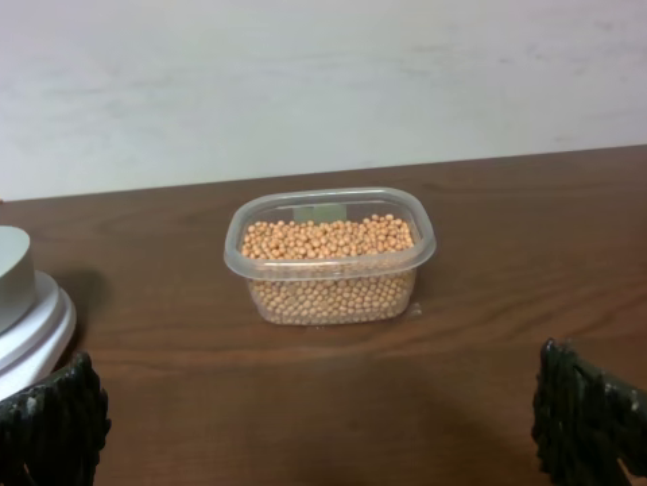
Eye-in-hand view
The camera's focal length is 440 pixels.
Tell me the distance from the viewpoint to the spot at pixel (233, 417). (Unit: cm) 28.6
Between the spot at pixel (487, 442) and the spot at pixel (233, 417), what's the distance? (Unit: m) 0.158
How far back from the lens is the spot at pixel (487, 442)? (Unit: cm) 26.1
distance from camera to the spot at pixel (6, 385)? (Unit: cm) 29.0
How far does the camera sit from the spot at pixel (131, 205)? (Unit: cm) 57.3
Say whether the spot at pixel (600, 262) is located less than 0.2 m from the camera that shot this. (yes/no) No.
